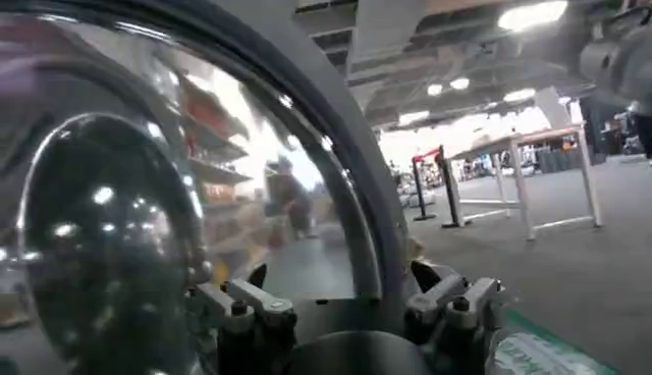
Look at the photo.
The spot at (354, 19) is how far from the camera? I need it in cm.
553.4 centimetres, roughly.

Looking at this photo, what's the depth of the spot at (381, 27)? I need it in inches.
Looks like 207.9 inches.

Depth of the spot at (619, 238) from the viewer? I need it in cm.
It's 199.0 centimetres away.

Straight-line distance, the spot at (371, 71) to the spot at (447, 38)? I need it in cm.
Around 170.5 centimetres, point to point.

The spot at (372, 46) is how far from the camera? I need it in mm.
Looks like 5976 millimetres.

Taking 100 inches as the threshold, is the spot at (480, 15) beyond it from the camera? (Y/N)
Y

